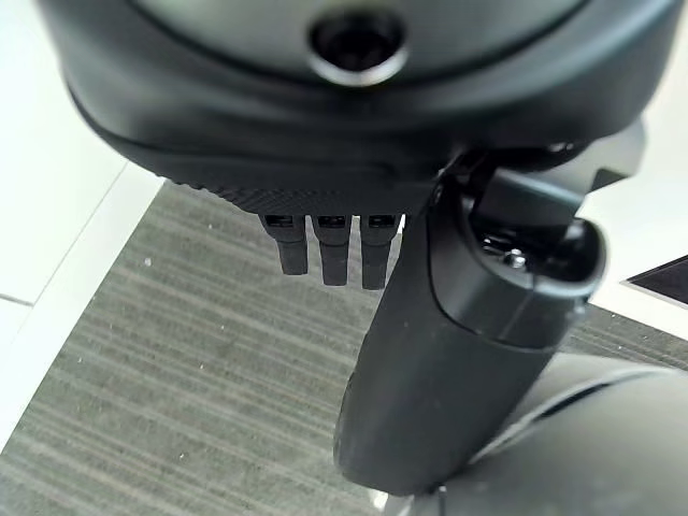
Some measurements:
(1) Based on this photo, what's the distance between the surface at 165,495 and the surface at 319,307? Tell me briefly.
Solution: Approximately 365 millimeters.
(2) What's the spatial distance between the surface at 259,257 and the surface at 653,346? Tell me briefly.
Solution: Roughly 712 millimeters in a straight line.
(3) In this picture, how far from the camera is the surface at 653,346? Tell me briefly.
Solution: Depth: 564 millimeters.
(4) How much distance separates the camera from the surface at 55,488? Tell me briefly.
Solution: Somewhere near 484 millimeters.
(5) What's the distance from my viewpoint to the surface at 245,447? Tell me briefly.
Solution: Somewhere near 510 millimeters.
